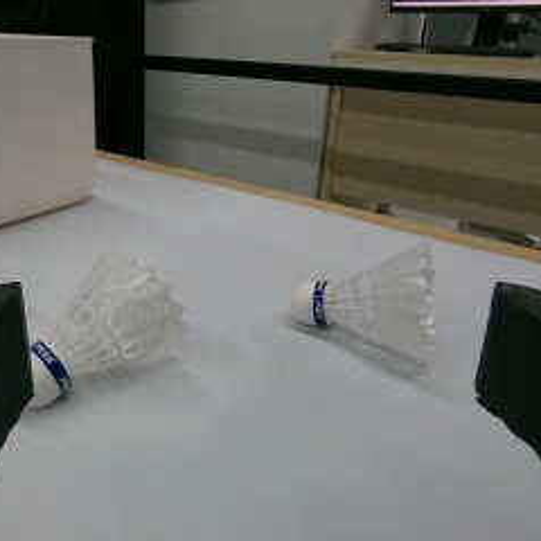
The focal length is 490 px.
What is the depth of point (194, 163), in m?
1.768
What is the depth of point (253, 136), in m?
1.608
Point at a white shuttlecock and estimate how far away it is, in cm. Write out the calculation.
Position in the image: (377, 305)
Endpoints: (291, 309), (431, 304)
Size in the image = sqrt((431 - 291)^2 + (309 - 304)^2) = 140 px
Actual size: about 7.6 cm
Distance from the camera = focal length * actual size / size in the image = 490 * 7.6 / 140 = 26.6 cm
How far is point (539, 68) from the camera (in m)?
1.106
